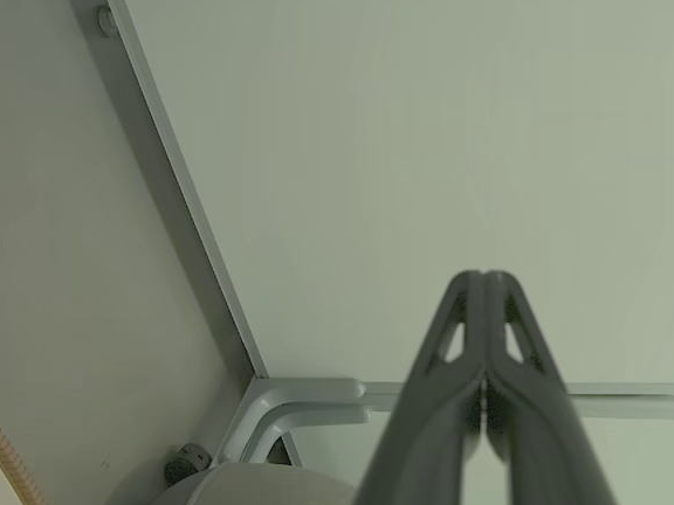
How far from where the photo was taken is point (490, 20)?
22.45 inches

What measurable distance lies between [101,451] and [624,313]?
2.223 ft

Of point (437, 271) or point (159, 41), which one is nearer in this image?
point (159, 41)

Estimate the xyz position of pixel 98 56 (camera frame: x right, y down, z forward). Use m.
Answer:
(-0.275, -0.233, 0.749)

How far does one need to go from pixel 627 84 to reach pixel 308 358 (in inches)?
24.33

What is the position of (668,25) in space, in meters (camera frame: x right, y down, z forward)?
(0.322, -0.226, 0.506)

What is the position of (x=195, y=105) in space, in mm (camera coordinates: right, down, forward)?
(-159, -173, 721)

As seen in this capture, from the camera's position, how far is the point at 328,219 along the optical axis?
76.7 cm

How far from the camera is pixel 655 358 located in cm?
73.5

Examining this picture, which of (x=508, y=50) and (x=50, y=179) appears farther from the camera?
(x=50, y=179)

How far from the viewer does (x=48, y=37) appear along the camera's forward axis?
68.3cm

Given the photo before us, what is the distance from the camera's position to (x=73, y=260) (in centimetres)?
71.5

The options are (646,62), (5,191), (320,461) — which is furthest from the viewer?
(320,461)

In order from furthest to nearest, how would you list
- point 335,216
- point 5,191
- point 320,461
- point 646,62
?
point 320,461 → point 335,216 → point 5,191 → point 646,62

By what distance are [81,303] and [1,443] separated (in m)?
0.295

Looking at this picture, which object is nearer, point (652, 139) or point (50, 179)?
point (652, 139)

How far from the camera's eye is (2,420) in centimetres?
62.7

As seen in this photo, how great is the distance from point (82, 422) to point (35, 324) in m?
0.134

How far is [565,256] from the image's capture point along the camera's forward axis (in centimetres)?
69.7

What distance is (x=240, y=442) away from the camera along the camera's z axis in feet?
3.020

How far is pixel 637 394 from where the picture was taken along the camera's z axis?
2.456ft

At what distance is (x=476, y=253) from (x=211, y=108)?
1.203 ft

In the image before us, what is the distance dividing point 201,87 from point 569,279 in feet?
1.666
